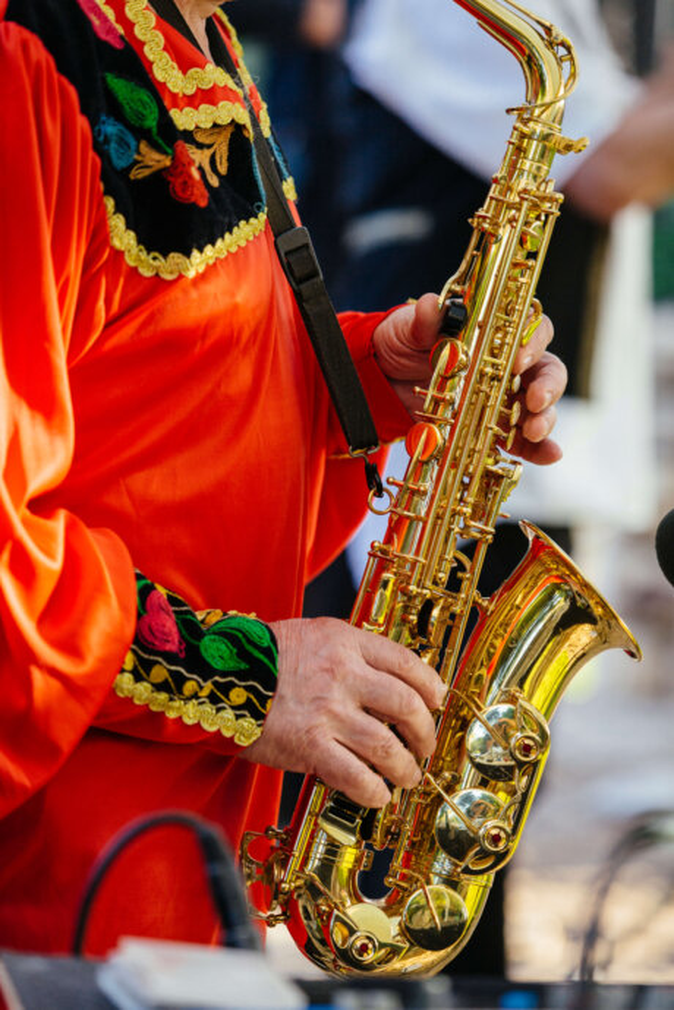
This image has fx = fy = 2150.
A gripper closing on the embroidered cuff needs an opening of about 11 centimetres.
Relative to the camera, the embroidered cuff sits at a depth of 145 centimetres.
